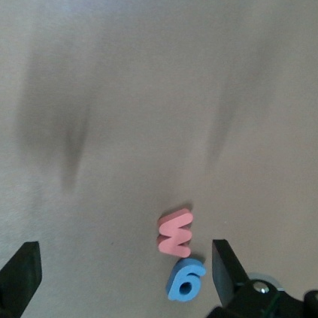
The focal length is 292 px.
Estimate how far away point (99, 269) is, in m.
0.209
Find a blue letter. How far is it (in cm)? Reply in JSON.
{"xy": [186, 279], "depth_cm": 21.7}
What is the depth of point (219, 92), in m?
0.193
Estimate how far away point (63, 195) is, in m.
0.190
